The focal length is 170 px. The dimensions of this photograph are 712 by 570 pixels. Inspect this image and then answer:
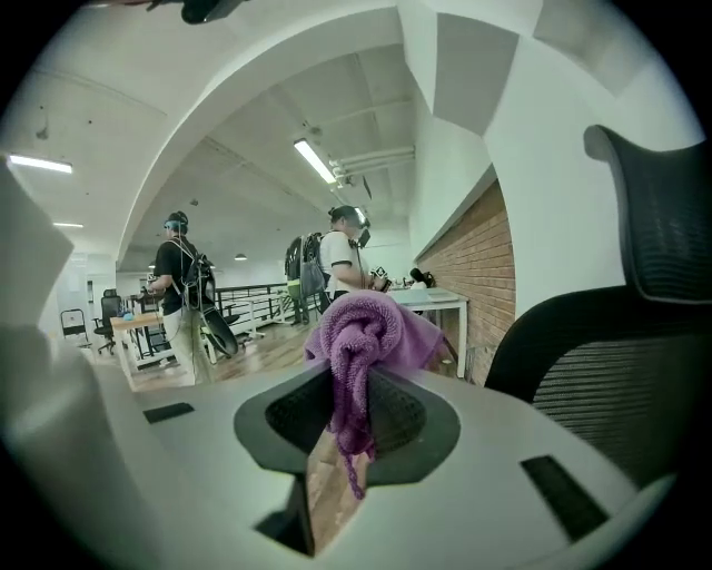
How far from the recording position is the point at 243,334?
10.047 ft

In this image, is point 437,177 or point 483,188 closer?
point 483,188

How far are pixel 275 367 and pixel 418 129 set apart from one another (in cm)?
346.2

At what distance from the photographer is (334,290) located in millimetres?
1057

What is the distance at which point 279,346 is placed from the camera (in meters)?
2.602

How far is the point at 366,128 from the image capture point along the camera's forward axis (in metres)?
2.021

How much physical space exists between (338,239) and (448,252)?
144.7 cm

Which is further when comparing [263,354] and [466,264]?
[263,354]

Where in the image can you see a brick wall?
(478, 278)

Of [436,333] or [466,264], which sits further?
[466,264]

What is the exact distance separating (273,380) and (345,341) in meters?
0.042

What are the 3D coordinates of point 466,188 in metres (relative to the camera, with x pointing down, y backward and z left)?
(-0.554, -0.821, -0.673)

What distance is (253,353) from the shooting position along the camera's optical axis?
2.309 meters

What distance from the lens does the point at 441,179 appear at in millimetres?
1270

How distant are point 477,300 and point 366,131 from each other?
9.007 ft

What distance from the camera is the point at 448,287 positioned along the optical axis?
197.5cm

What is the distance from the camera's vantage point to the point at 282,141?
2124 mm

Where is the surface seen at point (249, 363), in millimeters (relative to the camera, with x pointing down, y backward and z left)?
(1130, -1965, 1433)
